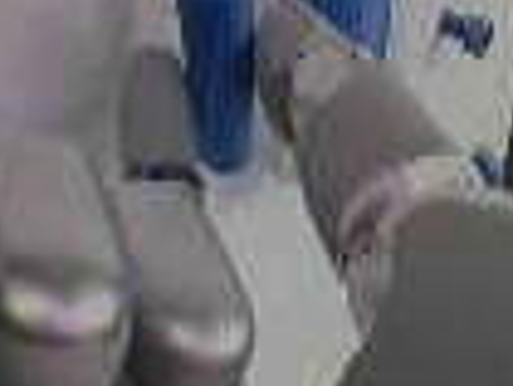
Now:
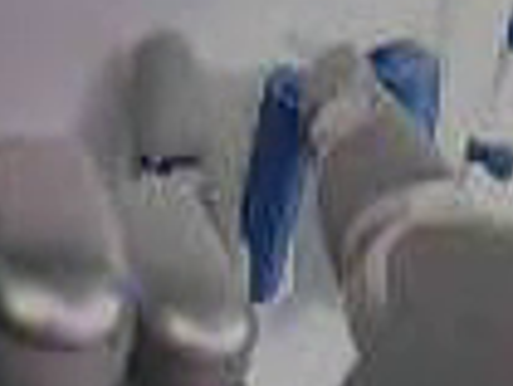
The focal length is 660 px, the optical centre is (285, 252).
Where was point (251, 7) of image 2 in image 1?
out of view
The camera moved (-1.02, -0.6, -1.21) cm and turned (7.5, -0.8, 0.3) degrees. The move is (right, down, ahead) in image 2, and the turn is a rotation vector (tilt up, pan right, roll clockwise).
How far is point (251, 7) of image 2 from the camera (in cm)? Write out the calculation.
Same point in image 1: out of view, so can't triangulate
Estimated depth ≈ 16.0 cm
